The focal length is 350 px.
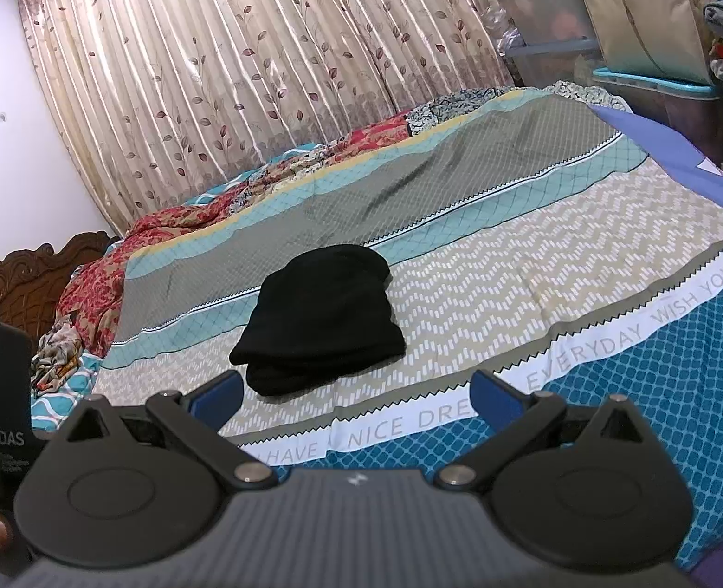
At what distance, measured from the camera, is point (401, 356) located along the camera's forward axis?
375mm

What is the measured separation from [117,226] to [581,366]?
1772 mm

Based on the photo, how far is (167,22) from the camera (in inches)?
34.96

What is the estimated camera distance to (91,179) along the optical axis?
118.9cm

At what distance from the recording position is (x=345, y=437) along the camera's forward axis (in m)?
0.32

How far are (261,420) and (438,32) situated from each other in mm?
1323

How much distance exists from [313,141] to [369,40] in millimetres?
456

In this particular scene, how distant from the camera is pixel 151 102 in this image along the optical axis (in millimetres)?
1072

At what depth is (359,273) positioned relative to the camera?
441mm

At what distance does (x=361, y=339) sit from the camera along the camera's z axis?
14.70 inches

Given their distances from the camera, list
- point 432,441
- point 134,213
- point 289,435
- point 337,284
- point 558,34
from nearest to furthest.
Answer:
point 432,441 < point 289,435 < point 337,284 < point 558,34 < point 134,213

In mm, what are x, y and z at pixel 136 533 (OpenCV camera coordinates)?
(-34, 36, 34)

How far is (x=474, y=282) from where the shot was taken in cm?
42.4

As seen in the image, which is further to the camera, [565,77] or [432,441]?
[565,77]

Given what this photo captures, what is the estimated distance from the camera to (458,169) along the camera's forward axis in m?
0.60

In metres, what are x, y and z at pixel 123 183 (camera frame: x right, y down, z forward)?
(-1.079, -0.503, 1.247)

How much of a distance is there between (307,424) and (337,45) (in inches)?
48.44

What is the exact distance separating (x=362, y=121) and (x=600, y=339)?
1193 mm

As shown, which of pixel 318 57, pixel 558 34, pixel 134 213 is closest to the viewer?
pixel 558 34

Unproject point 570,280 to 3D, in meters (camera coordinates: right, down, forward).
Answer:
(0.233, -0.014, 0.337)

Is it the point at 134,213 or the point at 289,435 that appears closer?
the point at 289,435

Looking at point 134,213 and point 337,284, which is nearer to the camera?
point 337,284

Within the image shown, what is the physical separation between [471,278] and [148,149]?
142.2 cm
